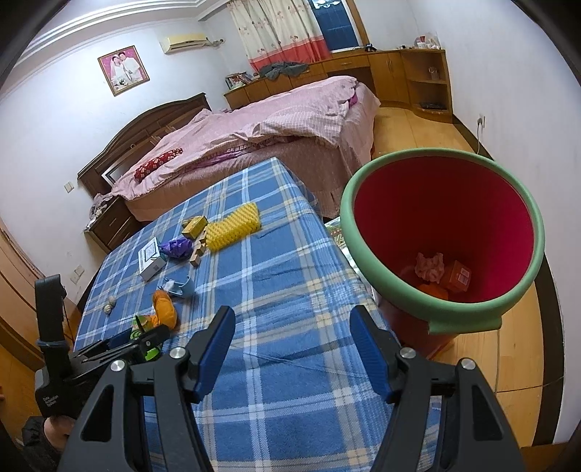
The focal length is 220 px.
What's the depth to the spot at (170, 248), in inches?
11.8
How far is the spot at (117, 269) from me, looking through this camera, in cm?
39.7
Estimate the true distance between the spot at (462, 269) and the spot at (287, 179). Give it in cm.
35.1
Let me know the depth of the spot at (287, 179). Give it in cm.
36.3
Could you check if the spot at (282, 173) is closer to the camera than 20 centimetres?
No
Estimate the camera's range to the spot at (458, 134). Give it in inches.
53.5
